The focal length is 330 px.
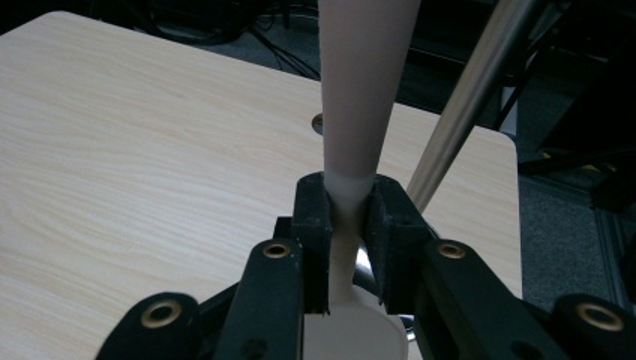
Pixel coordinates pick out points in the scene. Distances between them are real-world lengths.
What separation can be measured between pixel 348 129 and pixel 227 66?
48.7cm

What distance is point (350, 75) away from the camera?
0.061 metres

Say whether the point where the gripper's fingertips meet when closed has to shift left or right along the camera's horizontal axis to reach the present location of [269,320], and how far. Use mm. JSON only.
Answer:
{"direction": "left", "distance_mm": 17}

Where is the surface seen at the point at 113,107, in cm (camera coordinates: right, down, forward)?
(-27.4, -9.7, 43.5)

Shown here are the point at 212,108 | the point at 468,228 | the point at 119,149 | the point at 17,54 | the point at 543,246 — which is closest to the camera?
the point at 468,228

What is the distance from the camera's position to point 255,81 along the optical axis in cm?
48.7

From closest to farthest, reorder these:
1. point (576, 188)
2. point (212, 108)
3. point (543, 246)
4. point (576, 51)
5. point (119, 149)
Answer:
point (119, 149) < point (212, 108) < point (543, 246) < point (576, 188) < point (576, 51)

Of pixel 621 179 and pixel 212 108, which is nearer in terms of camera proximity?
pixel 212 108

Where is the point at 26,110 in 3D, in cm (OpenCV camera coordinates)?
(-38.1, -9.1, 42.4)

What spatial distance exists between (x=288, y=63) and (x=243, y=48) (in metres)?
0.259

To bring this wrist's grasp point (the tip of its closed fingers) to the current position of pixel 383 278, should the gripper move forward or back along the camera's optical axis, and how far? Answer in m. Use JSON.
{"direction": "back", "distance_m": 0.032}

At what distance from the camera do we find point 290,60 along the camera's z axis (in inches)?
61.85

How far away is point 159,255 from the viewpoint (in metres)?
0.316

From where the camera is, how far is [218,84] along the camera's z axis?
47.8 centimetres

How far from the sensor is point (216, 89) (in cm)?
47.1

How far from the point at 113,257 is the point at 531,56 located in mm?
1152

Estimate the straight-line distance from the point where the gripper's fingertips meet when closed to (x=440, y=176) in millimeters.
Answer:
100

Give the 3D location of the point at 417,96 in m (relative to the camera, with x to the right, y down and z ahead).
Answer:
(0.451, -0.372, 1.463)

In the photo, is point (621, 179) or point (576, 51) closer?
point (621, 179)

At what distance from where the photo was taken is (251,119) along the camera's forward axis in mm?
438

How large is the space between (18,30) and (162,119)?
0.335 metres

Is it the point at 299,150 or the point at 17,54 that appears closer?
the point at 299,150

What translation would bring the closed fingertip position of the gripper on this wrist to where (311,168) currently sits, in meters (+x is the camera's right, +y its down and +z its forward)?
(-0.016, -0.020, 0.282)

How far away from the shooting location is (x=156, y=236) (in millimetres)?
329

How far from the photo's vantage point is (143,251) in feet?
1.044

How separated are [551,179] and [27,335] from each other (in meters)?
1.476

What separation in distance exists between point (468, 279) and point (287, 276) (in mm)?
34
